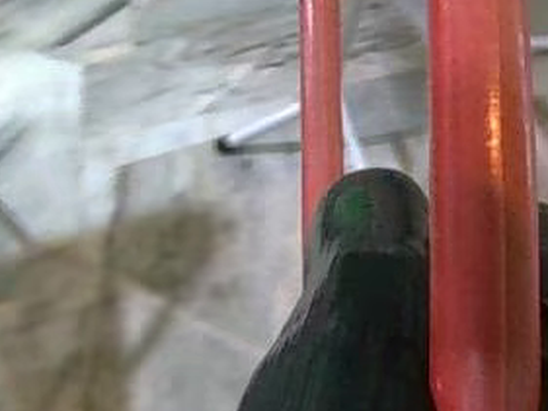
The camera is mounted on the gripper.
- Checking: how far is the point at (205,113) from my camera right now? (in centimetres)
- Its depth is about 138.3 centimetres.
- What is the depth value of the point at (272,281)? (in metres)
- Around 1.081 metres.
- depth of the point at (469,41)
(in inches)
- Roughly 2.4 inches.
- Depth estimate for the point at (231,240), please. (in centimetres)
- Roughly 115.2 centimetres.
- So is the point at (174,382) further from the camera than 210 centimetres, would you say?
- nope
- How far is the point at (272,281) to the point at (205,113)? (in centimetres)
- It's about 41.4 centimetres.
